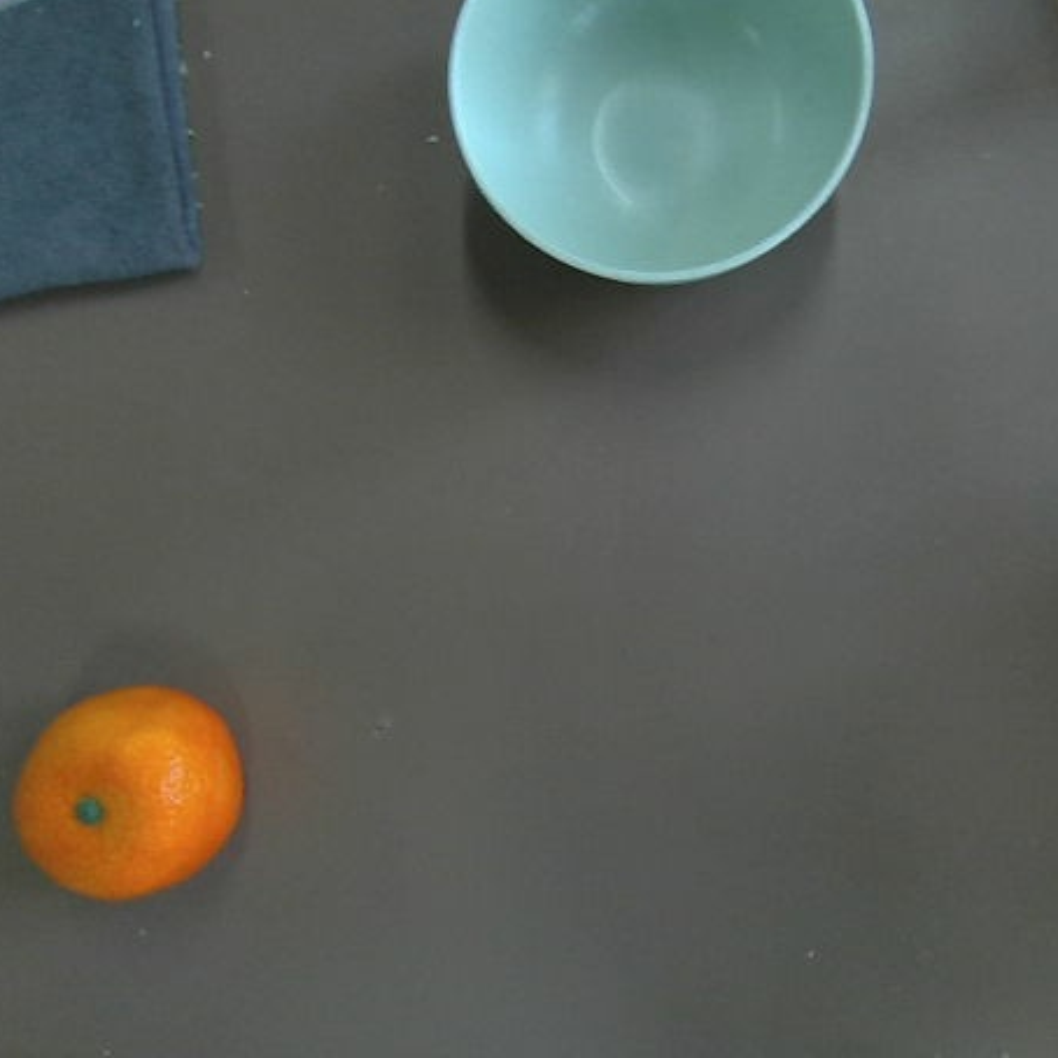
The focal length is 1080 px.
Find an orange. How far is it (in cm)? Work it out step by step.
Pixel: (129, 800)
Edges: (96, 695), (160, 888)
Span in pixels = sqrt((160 - 96)^2 + (888 - 695)^2) = 203 px
Physical span ≈ 6.8 cm
Depth = focal length * physical span / span in pixels = 1080 * 6.8 / 203 = 36.2 cm
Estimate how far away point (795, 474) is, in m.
0.39
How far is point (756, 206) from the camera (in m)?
0.37
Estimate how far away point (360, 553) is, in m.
0.40
